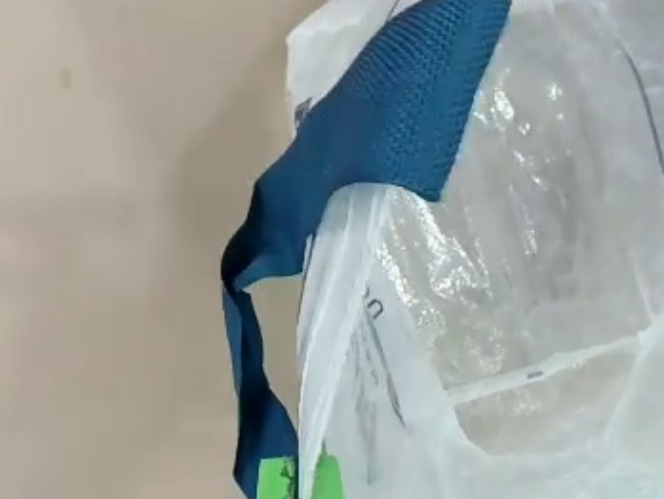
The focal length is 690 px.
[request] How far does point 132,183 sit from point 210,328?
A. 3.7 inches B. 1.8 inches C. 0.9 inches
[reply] A. 3.7 inches
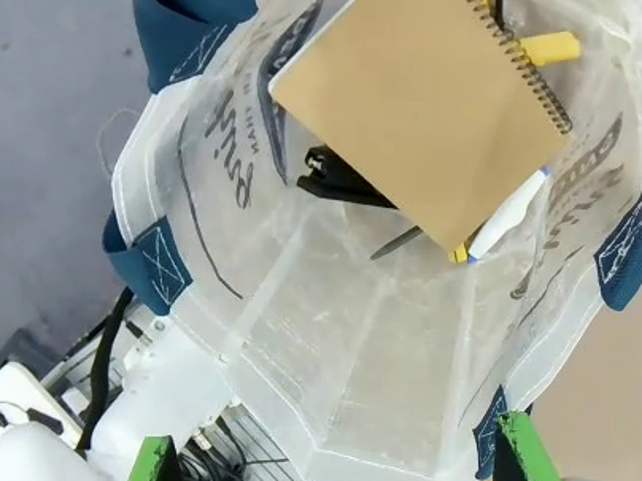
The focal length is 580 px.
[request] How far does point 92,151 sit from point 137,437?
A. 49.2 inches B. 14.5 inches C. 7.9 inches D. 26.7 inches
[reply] A. 49.2 inches
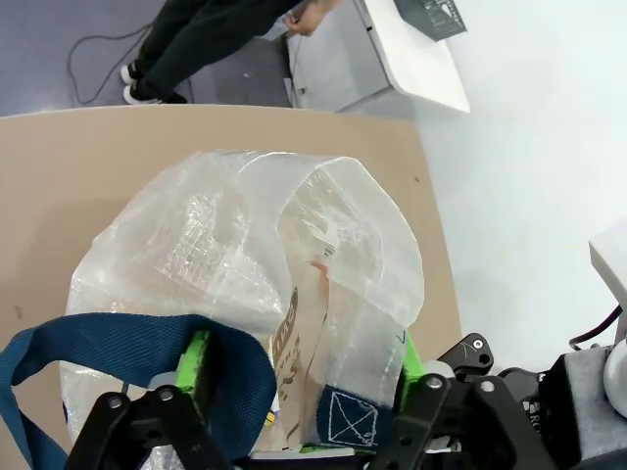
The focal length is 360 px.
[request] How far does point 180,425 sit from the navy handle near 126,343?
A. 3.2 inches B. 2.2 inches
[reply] B. 2.2 inches
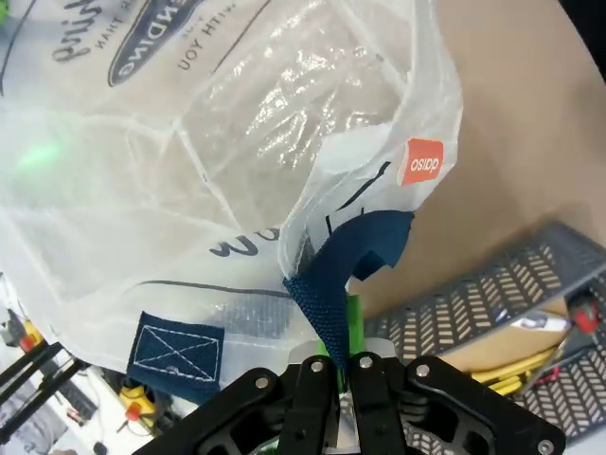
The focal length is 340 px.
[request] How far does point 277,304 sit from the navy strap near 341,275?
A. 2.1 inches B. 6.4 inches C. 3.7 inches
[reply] A. 2.1 inches
